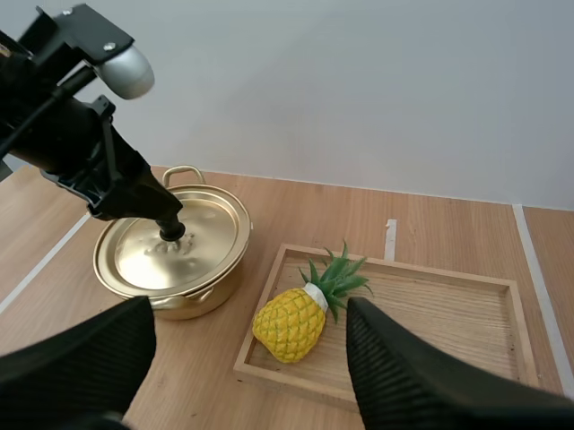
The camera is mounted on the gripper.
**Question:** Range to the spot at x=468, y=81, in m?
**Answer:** 0.381

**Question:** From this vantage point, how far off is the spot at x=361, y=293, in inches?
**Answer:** 15.3

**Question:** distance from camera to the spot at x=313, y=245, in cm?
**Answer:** 45.6

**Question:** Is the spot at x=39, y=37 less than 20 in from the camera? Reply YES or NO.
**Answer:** YES.

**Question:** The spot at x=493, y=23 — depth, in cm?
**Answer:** 33.7

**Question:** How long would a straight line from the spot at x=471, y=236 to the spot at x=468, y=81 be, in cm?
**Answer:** 19.0

